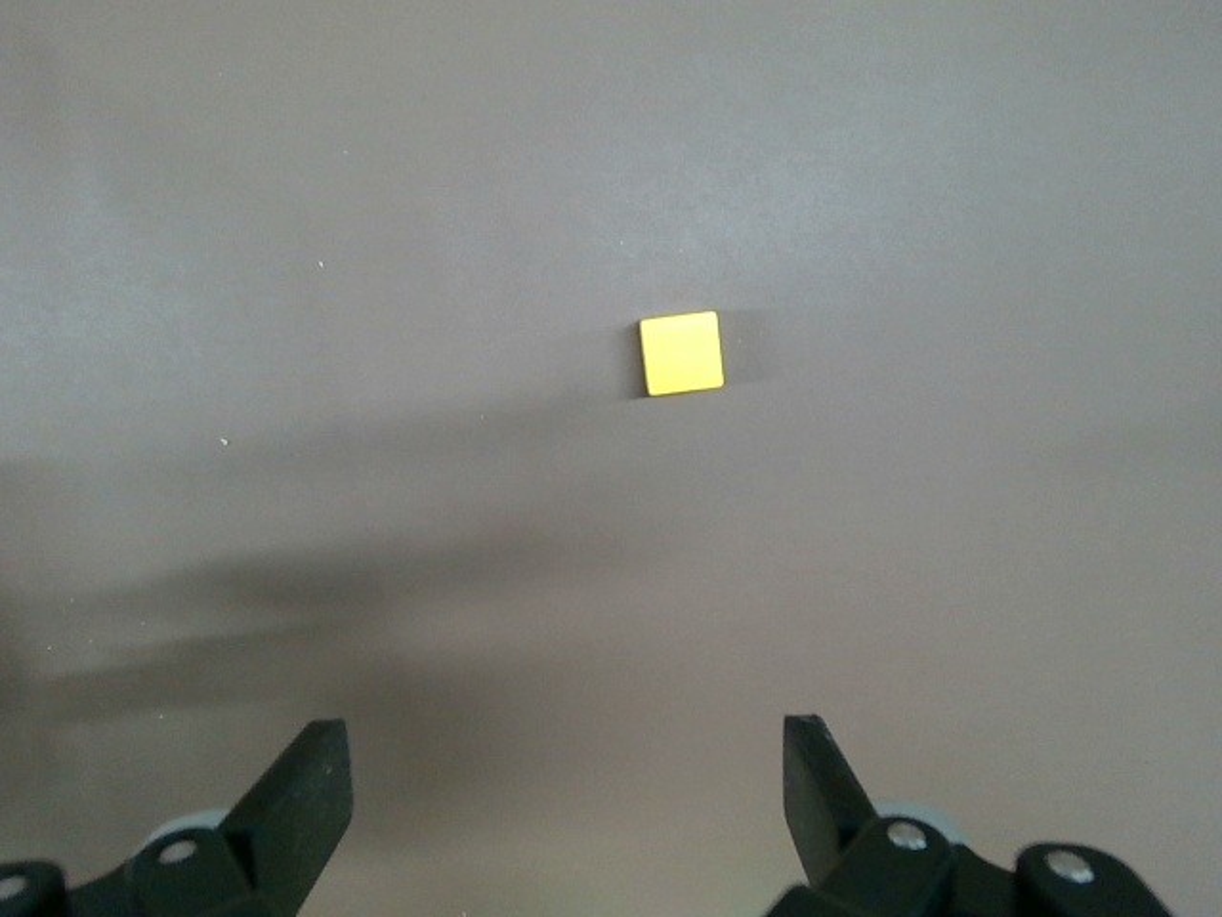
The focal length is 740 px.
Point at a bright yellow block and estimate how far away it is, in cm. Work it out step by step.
Location: (680, 344)
Opposite edges: (645, 357), (721, 349)
Span in the image = sqrt((721 - 645)^2 + (357 - 349)^2) = 76 px
Physical span: about 5.3 cm
Depth = focal length * physical span / span in the image = 740 * 5.3 / 76 = 51.6 cm
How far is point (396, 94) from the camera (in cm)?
50.0
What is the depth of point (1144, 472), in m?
0.548
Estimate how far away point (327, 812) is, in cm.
14.1
